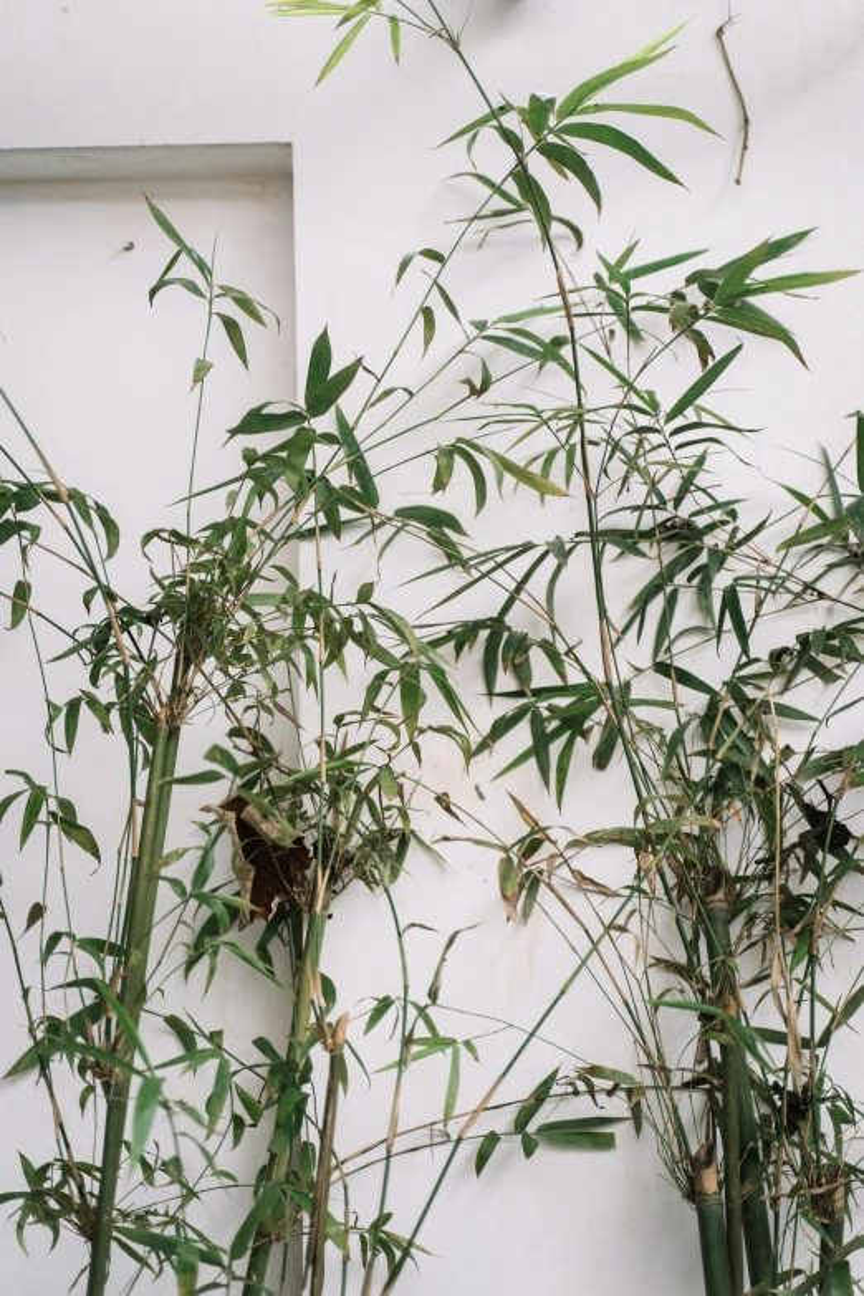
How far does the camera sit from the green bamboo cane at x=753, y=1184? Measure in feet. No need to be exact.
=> Roughly 7 ft.
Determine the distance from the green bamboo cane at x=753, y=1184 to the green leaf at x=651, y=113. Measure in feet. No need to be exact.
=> Roughly 4 ft.
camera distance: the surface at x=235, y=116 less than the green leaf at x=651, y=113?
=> No.
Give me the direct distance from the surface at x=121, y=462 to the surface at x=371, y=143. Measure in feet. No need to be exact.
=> Roughly 2 ft.
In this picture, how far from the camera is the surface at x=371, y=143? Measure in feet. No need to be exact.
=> Roughly 8 ft.
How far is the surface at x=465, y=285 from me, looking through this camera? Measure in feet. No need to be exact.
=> Roughly 8 ft.
